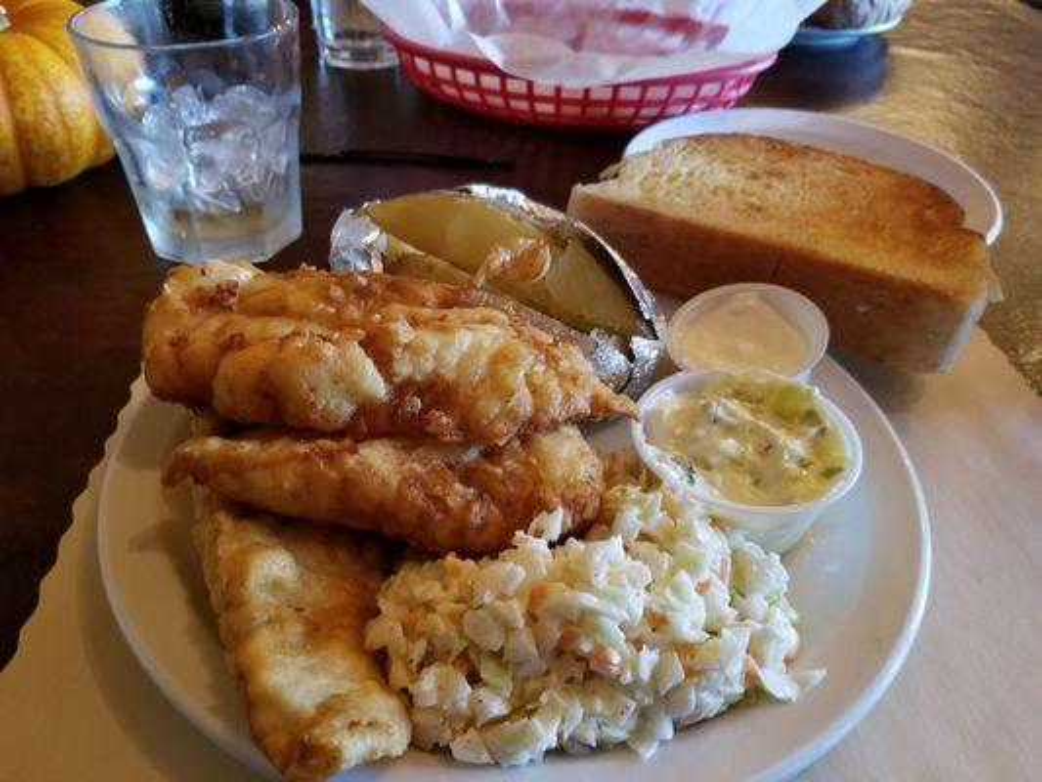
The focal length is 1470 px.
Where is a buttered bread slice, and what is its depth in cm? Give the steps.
Location: (800, 237)
Opposite edges: (577, 186), (996, 296)
Size in pixels = sqrt((996 - 577)**2 + (296 - 186)**2) = 433 px
Real size ~ 15.7 cm
Distance = focal length * real size / size in pixels = 1470 * 15.7 / 433 = 53.3 cm
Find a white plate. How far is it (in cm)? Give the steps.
Location: (845, 141)
Opposite edges: (650, 126), (994, 192)
Size in pixels = sqrt((994 - 650)**2 + (192 - 126)**2) = 350 px
Real size ~ 14.2 cm
Distance = focal length * real size / size in pixels = 1470 * 14.2 / 350 = 59.6 cm
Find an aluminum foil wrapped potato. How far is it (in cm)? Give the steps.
Location: (515, 270)
Opposite edges: (347, 212), (663, 333)
Size in pixels = sqrt((663 - 347)**2 + (333 - 212)**2) = 338 px
Real size ~ 10.9 cm
Distance = focal length * real size / size in pixels = 1470 * 10.9 / 338 = 47.4 cm
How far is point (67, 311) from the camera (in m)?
0.51
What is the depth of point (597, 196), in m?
0.54
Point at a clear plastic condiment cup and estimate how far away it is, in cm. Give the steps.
Location: (739, 513)
Opposite edges: (636, 421), (829, 505)
Size in pixels = sqrt((829 - 636)**2 + (505 - 421)**2) = 210 px
Real size ~ 6.0 cm
Distance = focal length * real size / size in pixels = 1470 * 6.0 / 210 = 42.0 cm
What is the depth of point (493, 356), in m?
0.40
